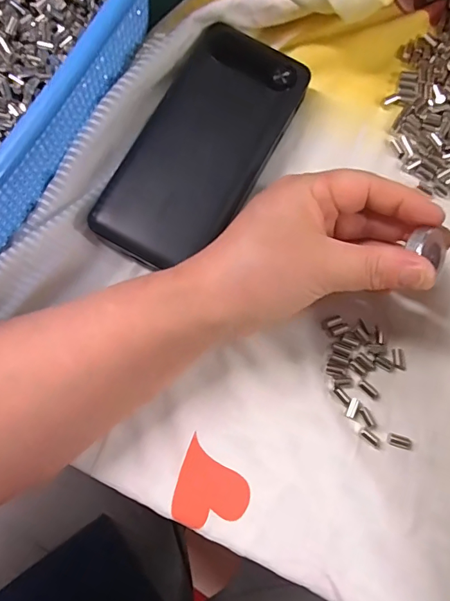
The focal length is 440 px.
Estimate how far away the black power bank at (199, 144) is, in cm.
26.7
